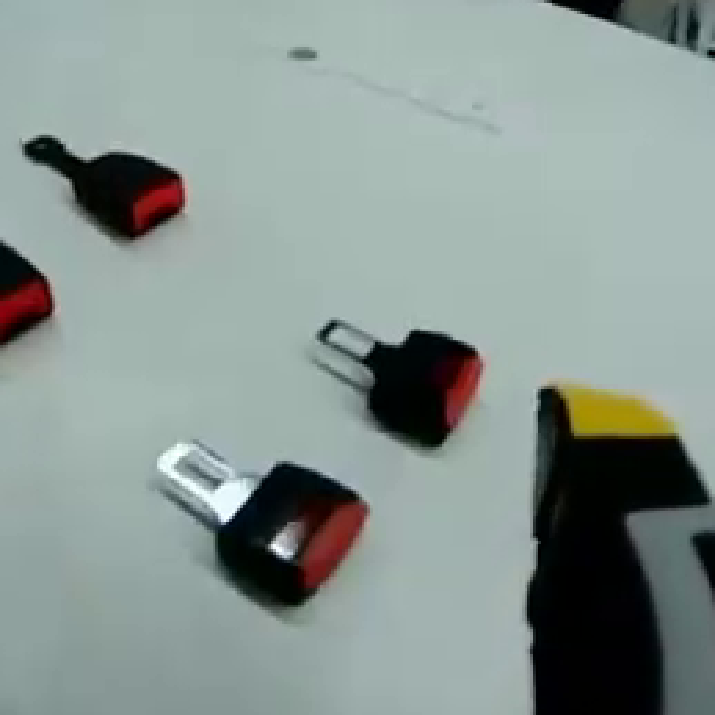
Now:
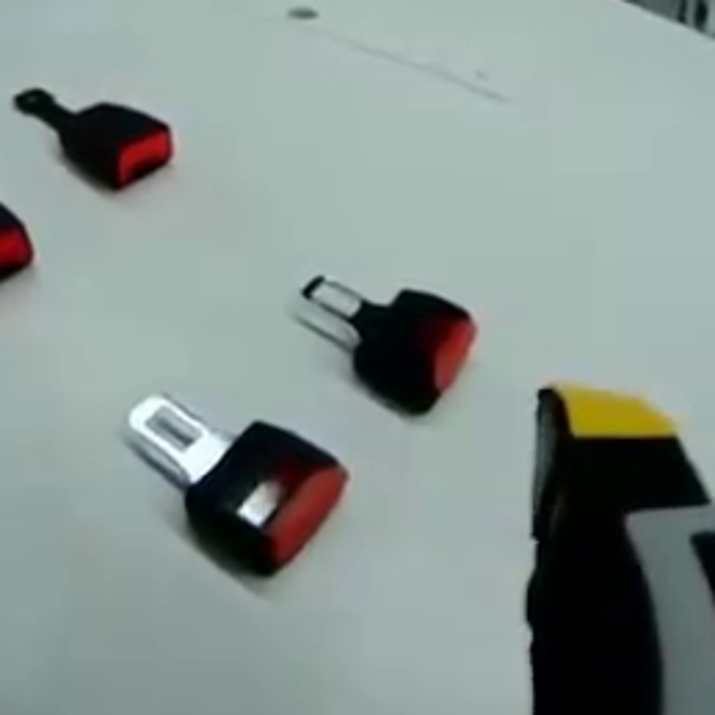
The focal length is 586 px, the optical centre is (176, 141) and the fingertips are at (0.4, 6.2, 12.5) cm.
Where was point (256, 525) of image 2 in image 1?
[286, 559]
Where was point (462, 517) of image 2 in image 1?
[475, 545]
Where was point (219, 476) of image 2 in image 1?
[248, 515]
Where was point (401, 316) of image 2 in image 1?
[413, 356]
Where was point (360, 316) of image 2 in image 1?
[373, 356]
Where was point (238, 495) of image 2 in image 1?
[268, 532]
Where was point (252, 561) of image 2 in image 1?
[282, 593]
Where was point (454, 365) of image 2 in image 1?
[463, 401]
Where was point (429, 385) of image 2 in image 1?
[441, 421]
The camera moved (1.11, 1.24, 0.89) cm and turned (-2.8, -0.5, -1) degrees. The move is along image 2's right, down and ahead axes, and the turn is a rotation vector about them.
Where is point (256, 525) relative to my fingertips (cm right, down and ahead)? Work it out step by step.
Match in image 1: (286, 559)
Lens distortion: too large to triangulate
Depth by eye ≈ 16.7 cm
Right of the camera ≈ 2.7 cm
Down from the camera ≈ 13.1 cm
From the fingertips = (right, down, depth) − fingertips = (2.7, 13.1, 16.7) − (0.4, 6.2, 12.5) = (2.3, 6.9, 4.2) cm
Between the fingers? no
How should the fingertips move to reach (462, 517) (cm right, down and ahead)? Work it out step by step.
Match in image 1: (475, 545)
Lens distortion: too large to triangulate
Depth by eye ≈ 18.3 cm
Right of the camera ≈ 11.7 cm
Down from the camera ≈ 15.5 cm
From the fingertips = (right, down, depth) − fingertips = (11.7, 15.5, 18.3) − (0.4, 6.2, 12.5) = (11.3, 9.3, 5.8) cm
Between the fingers? no
